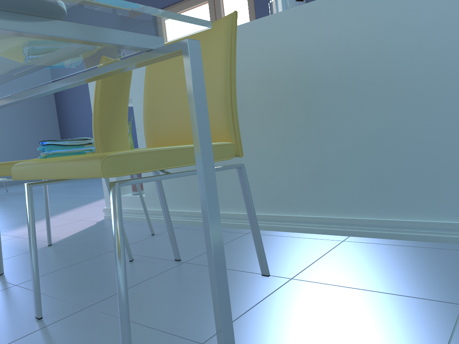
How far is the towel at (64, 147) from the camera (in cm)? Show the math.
Opposite edges: (37, 148), (93, 144)
Physical size ≈ 21.2 cm
Size in the image = √((93 - 37)² + (148 - 144)²) = 56 px
Focal length ≈ 400 px
Distance from the camera = focal length × physical size / size in the image = 400 × 21.2 / 56 = 151.4 cm
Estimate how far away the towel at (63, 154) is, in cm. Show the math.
Opposite edges: (39, 155), (94, 150)
Physical size ≈ 20.8 cm
Size in the image = √((94 - 39)² + (155 - 150)²) = 55 px
Distance from the camera = focal length × physical size / size in the image = 400 × 20.8 / 55 = 151.3 cm
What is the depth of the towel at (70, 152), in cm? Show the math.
Opposite edges: (40, 154), (94, 149)
Physical size ≈ 20.5 cm
Size in the image = √((94 - 40)² + (154 - 149)²) = 54 px
Distance from the camera = focal length × physical size / size in the image = 400 × 20.5 / 54 = 151.9 cm
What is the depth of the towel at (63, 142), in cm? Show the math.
Opposite edges: (39, 144), (93, 140)
Physical size ≈ 20.2 cm
Size in the image = √((93 - 39)² + (144 - 140)²) = 54 px
Distance from the camera = focal length × physical size / size in the image = 400 × 20.2 / 54 = 149.6 cm
